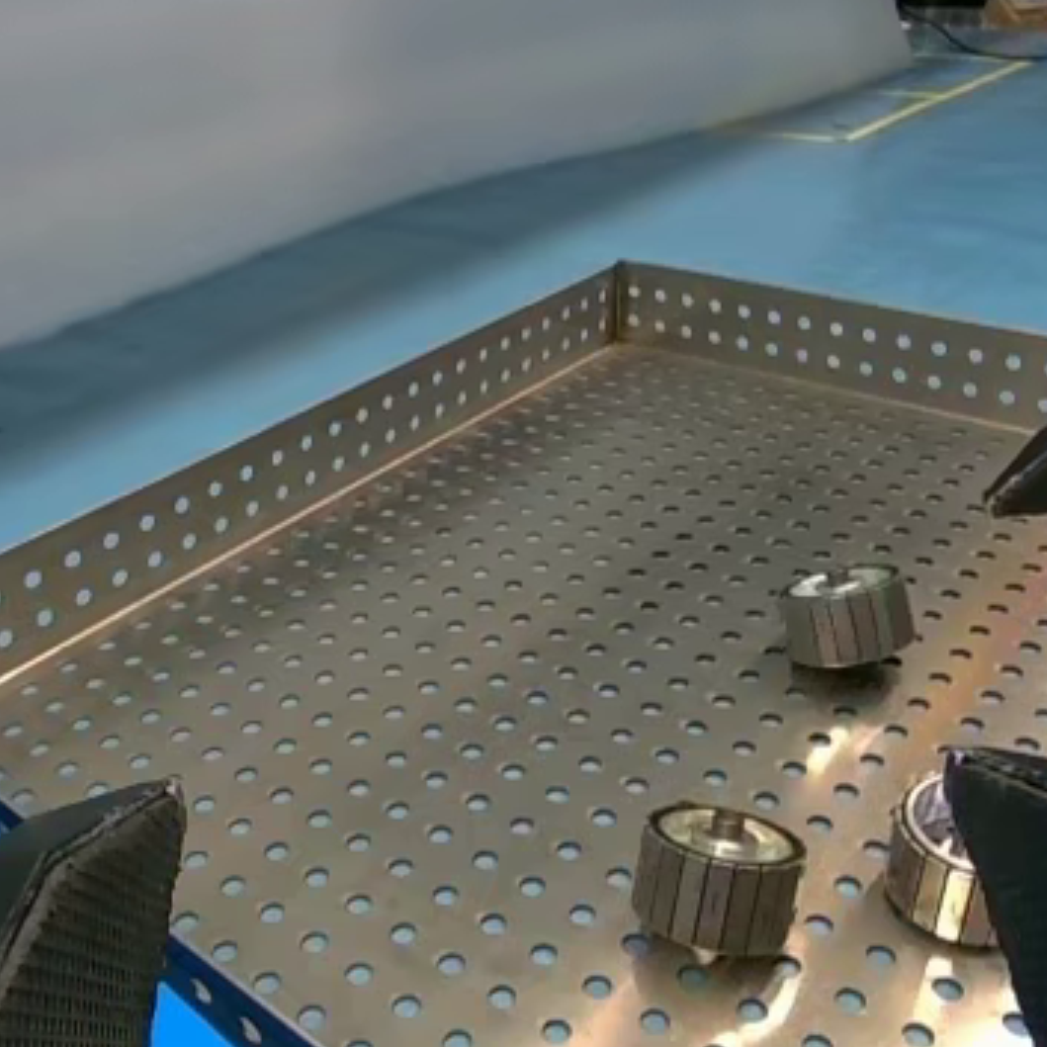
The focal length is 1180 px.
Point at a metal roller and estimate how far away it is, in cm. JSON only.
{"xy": [719, 873], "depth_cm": 25.7}
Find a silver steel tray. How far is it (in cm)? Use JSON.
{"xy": [428, 636], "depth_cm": 37.6}
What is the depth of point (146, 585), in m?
0.42
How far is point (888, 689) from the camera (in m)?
0.34
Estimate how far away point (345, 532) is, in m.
0.44
